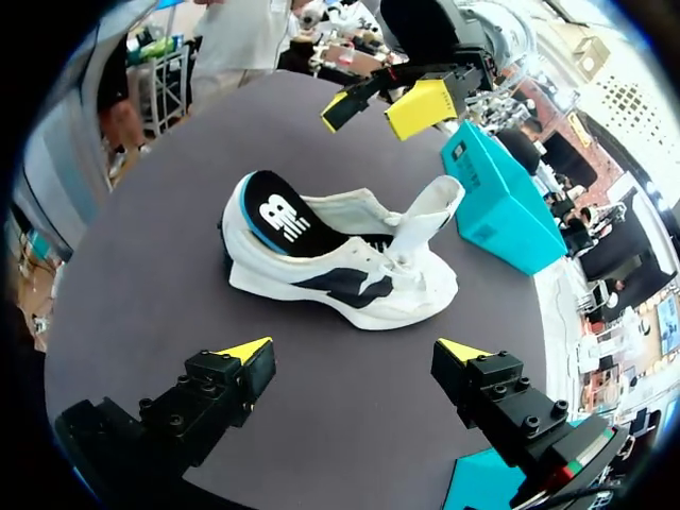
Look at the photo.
### What distance is the surface at (264, 273) from the camera at?
194 mm

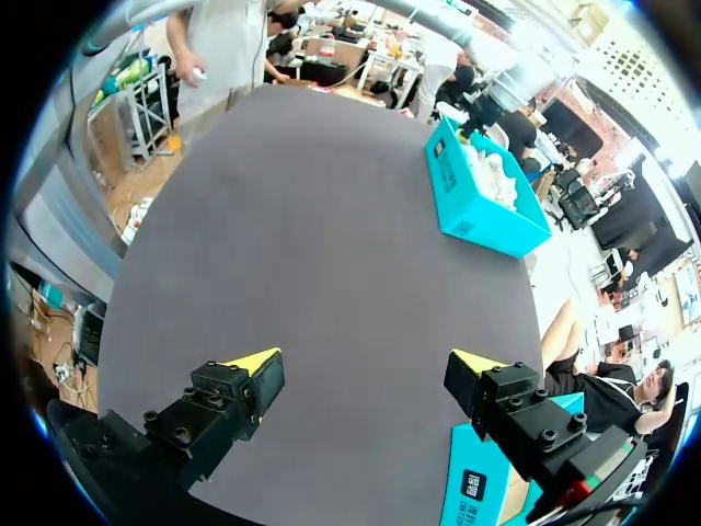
### What distance is the surface at (351, 357) from the camera at?
328 mm

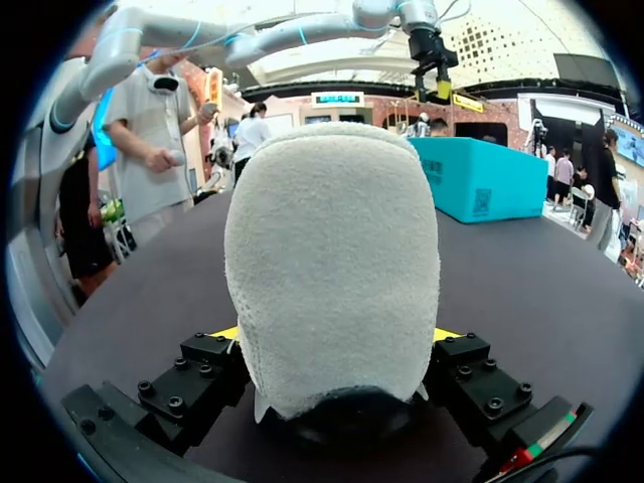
### What distance is the surface at (399, 122) from the camera at?
5183 mm

